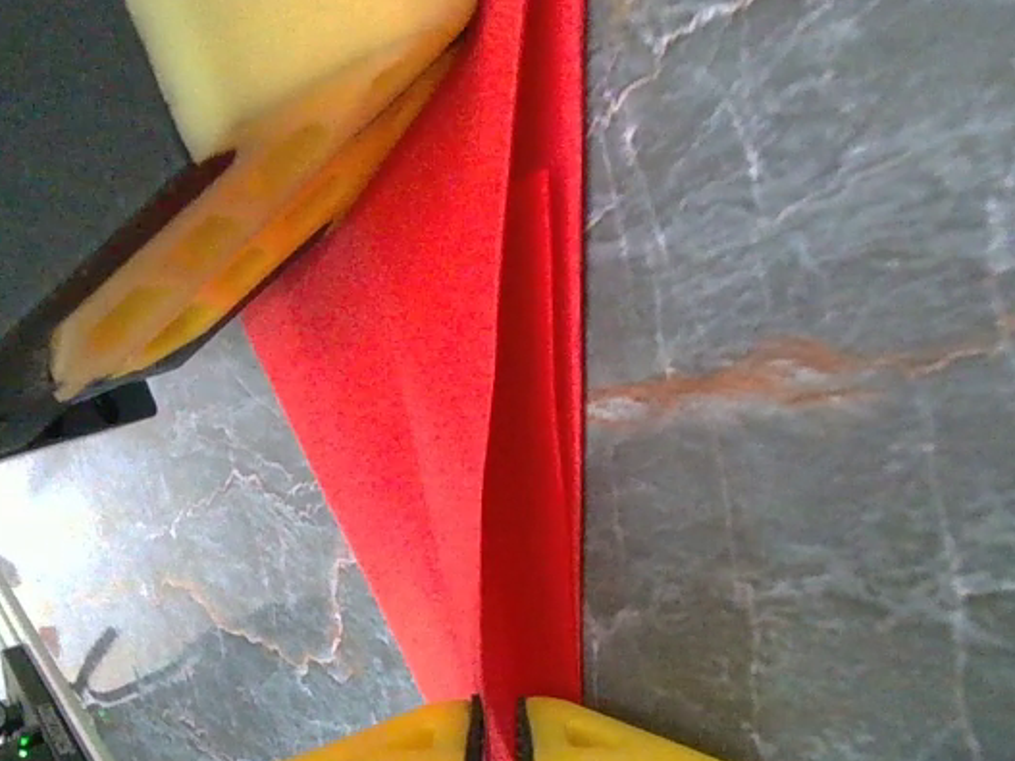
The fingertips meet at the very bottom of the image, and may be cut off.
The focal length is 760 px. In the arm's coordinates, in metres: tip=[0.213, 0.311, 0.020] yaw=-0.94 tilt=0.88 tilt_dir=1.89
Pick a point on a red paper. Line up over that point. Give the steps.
Red paper: pixel (415, 343)
Going straight down, the gripper lands at: (508, 734)
Gap right in the picture ≈ -0.020 m
Gap up in the picture ≈ 0.047 m
Picture right, in the arm's axes = (cos(yaw), sin(yaw)) = (cos(-0.94), sin(-0.94)) = (0.590, -0.808)
Picture up, in the arm's axes = (-sin(yaw), cos(yaw)) = (0.808, 0.590)
Move = gap right × picture right + gap up × picture up = -0.020 × (0.590, -0.808) + 0.047 × (0.808, 0.590) = (0.026, 0.044) m
New position = tip + move = (0.213, 0.311) + (0.026, 0.044) = (0.239, 0.355) m
Distance to move = √(0.026² + 0.044²) = 0.051 m
Lined up to begin with (within 0.02 m)? 0.051 ≥ 0.02, so no
